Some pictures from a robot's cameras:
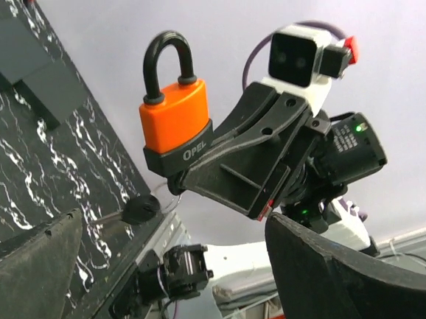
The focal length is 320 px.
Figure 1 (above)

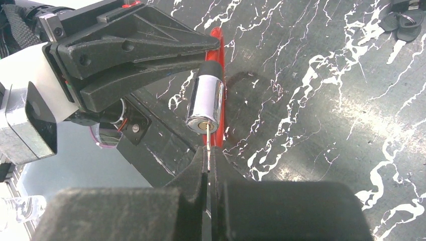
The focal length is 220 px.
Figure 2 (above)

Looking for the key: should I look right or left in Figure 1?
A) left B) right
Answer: A
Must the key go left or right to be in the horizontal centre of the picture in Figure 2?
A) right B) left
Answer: B
